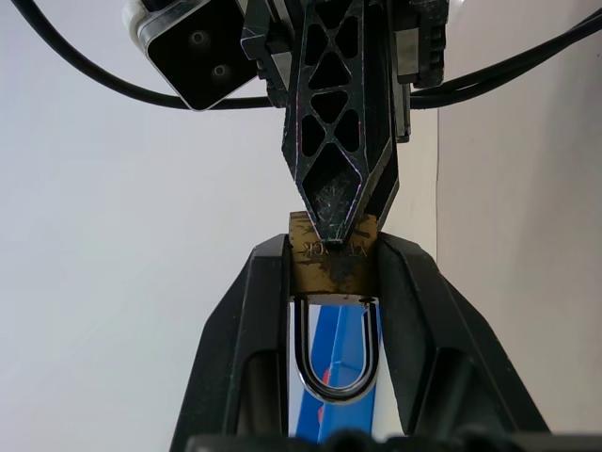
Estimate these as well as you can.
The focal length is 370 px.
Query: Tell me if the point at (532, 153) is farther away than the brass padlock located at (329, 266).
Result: Yes.
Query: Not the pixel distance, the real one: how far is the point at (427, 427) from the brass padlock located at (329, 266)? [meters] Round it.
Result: 0.04 m.
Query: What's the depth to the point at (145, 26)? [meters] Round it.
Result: 0.13 m.
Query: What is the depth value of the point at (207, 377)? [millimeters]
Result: 59 mm.
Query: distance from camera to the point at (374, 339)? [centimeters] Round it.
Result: 9 cm.
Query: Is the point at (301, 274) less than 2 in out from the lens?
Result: No.
